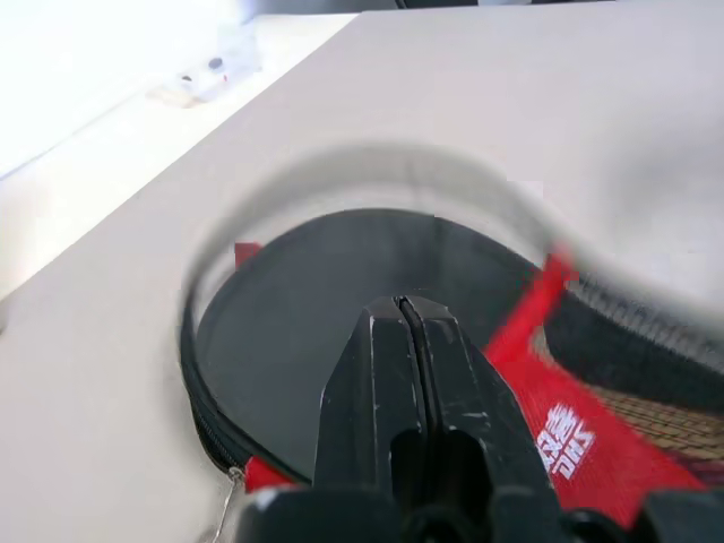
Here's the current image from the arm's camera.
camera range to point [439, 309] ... 8.5 cm
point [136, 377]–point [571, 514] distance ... 24.1 cm
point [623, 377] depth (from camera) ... 16.4 cm
